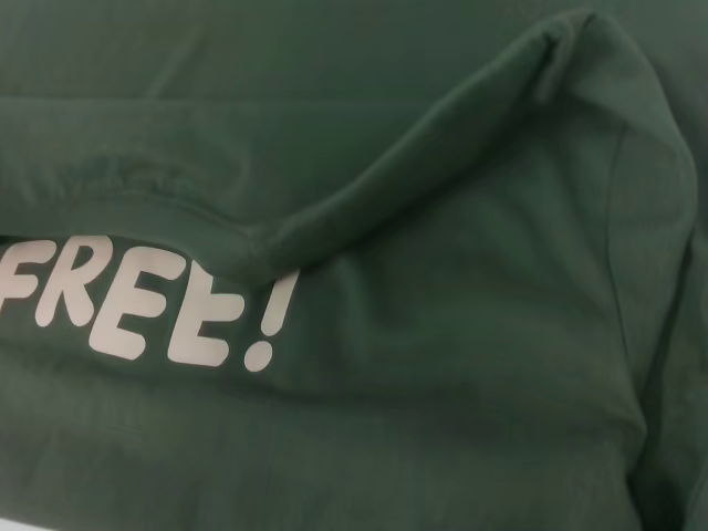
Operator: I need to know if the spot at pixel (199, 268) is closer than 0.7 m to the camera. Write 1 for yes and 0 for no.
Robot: 1
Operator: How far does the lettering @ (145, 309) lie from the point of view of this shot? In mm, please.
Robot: About 311 mm from the camera.
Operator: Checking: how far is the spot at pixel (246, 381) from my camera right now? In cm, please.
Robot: Depth: 27.6 cm.
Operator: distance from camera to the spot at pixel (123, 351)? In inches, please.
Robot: Roughly 12.0 in from the viewpoint.
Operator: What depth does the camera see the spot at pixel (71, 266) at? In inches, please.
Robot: Its depth is about 13.3 in.
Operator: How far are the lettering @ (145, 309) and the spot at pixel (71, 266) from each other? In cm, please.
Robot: I'd say 5.7 cm.
